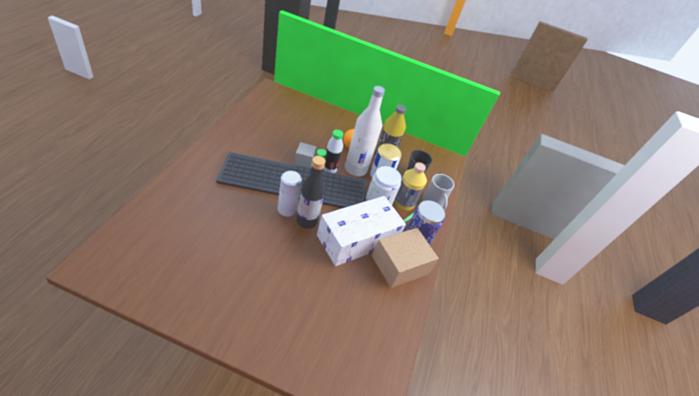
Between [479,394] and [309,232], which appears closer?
[309,232]

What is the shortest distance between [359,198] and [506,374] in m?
1.173

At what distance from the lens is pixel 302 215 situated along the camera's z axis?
1087 mm

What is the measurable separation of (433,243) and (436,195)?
0.480 ft

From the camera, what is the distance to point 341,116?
4.932 ft

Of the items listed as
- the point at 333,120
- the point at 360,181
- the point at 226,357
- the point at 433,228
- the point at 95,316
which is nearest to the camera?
the point at 226,357

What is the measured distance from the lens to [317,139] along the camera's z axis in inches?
54.59

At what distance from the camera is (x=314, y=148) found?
1.273 meters

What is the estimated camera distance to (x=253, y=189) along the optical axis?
1.169 m

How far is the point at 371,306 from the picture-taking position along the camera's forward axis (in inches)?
39.38

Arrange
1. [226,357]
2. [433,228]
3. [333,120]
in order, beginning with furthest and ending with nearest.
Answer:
[333,120]
[433,228]
[226,357]

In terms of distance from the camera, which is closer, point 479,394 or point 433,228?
point 433,228

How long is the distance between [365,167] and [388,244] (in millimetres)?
329

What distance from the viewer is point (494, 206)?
2.446m

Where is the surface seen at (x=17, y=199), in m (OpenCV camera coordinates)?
(-1.546, 0.006, 1.886)

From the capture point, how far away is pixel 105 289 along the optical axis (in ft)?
2.942

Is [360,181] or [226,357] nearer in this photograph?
[226,357]

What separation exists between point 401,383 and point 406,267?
0.263m

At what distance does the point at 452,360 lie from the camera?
5.858ft

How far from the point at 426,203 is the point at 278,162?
47.3cm

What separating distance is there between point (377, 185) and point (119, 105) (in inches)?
79.95

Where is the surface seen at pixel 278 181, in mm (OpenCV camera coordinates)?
(-211, -50, 1197)

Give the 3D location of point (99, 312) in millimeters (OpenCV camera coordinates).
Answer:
(-1001, 457, 1620)
